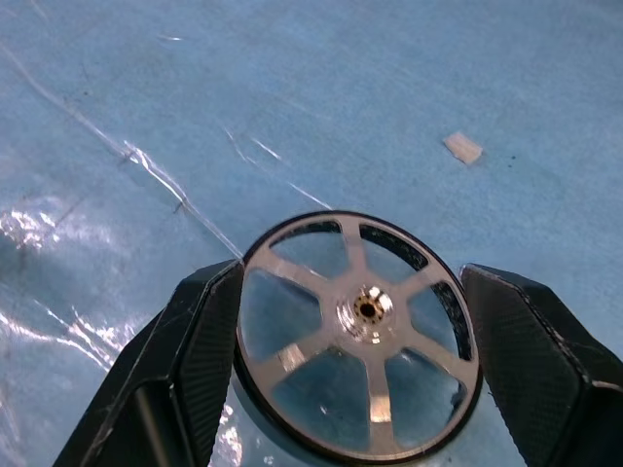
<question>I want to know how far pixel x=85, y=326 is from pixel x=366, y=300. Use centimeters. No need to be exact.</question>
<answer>9 cm or so.</answer>
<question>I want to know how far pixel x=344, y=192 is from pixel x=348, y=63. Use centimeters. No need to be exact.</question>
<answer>9 cm or so.</answer>
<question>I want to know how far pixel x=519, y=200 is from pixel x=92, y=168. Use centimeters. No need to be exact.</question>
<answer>19 cm or so.</answer>
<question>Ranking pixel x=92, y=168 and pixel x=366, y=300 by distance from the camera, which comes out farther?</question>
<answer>Probably pixel x=92, y=168.</answer>
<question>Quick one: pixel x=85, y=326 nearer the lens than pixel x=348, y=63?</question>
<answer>Yes</answer>
